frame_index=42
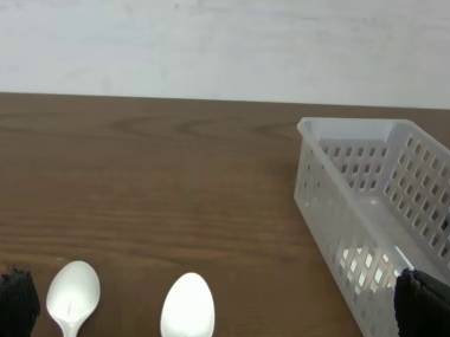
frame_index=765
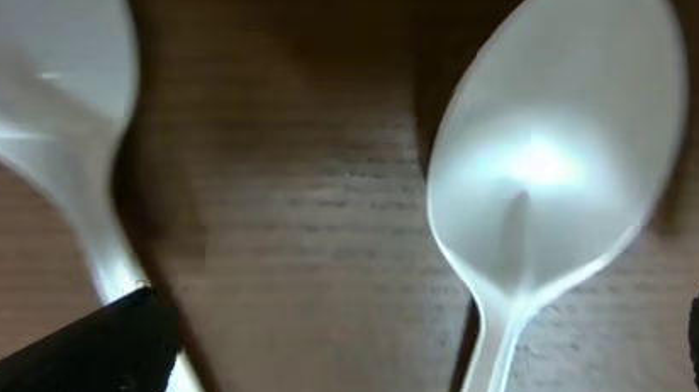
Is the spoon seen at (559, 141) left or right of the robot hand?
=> Right
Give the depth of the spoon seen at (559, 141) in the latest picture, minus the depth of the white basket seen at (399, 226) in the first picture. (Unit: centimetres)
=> -30.6 centimeters
